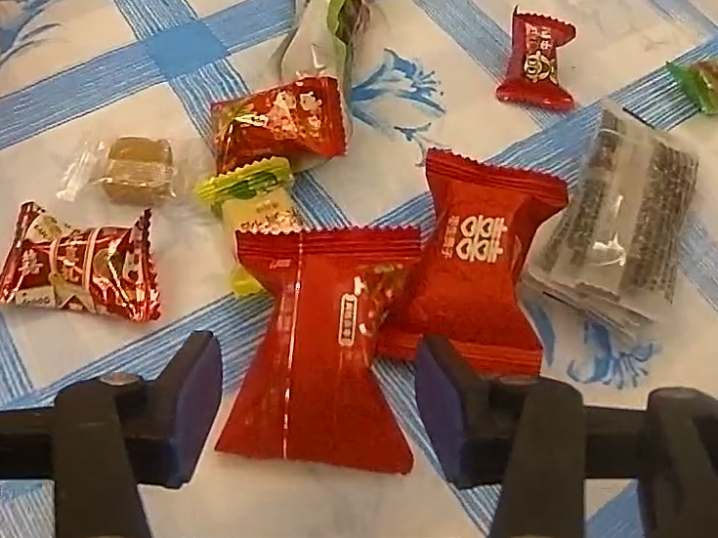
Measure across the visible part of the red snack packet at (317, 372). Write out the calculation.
True size ≈ 6.3 cm
Endpoints: (314, 461), (322, 231)
Size in the image = sqrt((322 - 314)^2 + (461 - 231)^2) = 230 px
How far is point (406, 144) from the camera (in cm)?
26.1
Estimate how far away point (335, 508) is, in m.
0.181
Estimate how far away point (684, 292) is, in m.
0.227
